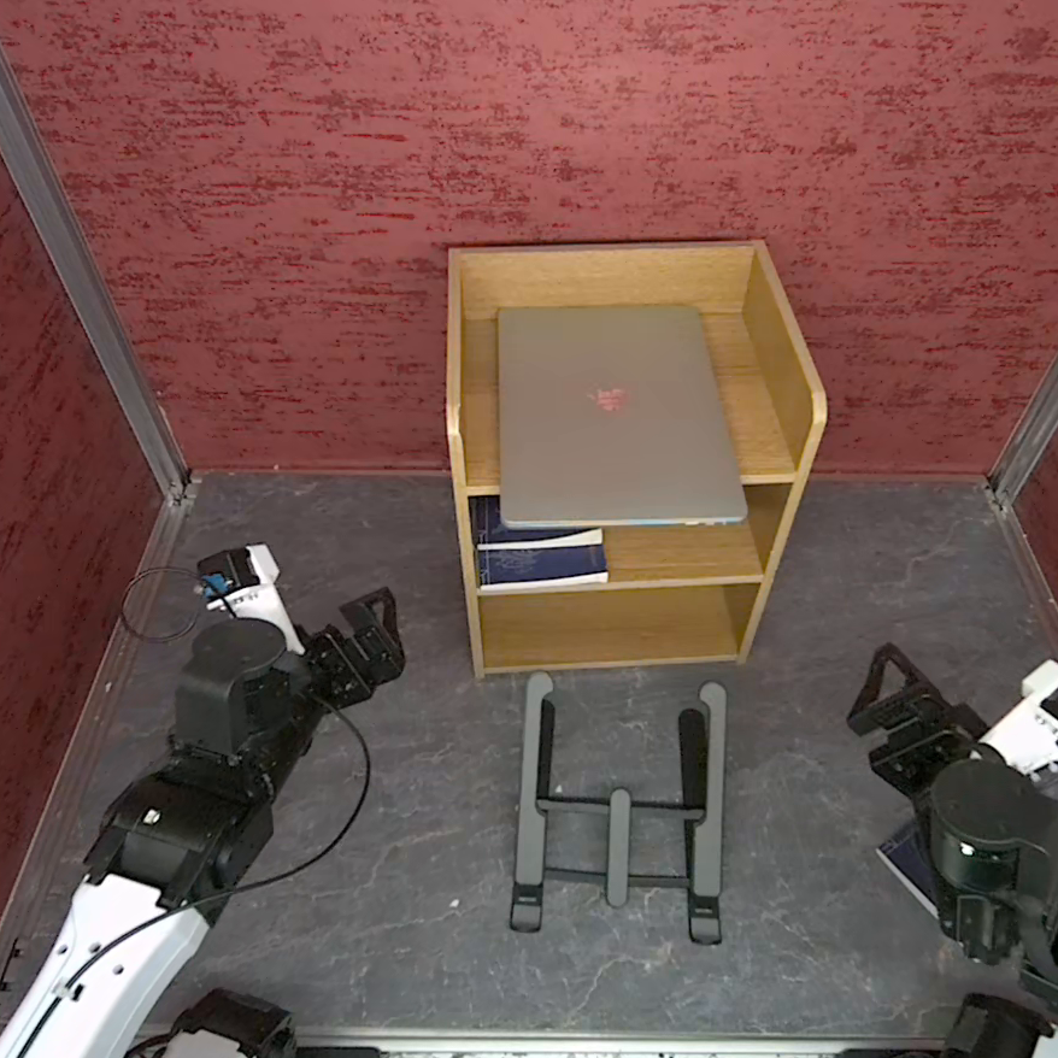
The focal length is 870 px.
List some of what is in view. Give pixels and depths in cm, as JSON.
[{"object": "black laptop stand", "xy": [621, 844], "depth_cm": 86.2}]
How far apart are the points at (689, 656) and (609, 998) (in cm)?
37.9
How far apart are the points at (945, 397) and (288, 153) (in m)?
0.864
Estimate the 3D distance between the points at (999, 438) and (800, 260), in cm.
44.1
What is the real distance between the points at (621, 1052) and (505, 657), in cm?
42.2
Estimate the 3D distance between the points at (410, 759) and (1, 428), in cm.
54.4
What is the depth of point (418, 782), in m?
0.941
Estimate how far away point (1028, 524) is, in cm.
124.4
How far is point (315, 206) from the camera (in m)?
0.954
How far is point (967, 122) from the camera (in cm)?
88.5
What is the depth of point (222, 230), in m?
0.982
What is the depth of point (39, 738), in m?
0.962
